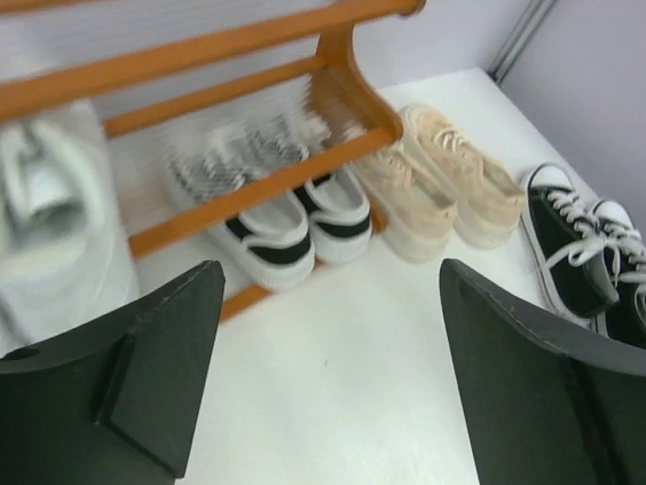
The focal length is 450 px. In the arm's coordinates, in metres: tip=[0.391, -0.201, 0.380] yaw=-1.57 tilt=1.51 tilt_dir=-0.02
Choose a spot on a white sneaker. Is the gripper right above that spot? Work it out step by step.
White sneaker: pixel (52, 258)
Spot straight below the gripper: (254, 450)
Gap right in the picture ≈ -0.123 m
Gap up in the picture ≈ 0.039 m
Picture right, in the arm's axes = (cos(yaw), sin(yaw)) = (cos(-1.57), sin(-1.57)) = (0.001, -1.000)
Picture up, in the arm's axes = (-sin(yaw), cos(yaw)) = (1.000, 0.001)
Move = gap right * picture right + gap up * picture up = -0.123 * (0.001, -1.000) + 0.039 * (1.000, 0.001) = (0.039, 0.123) m
Goal = tip + move = (0.391, -0.201) + (0.039, 0.123) = (0.430, -0.078) m
Distance to move = sqrt(0.039^2 + 0.123^2) = 0.129 m
Lined up (within 0.02 m)? 0.129 >= 0.02, so no
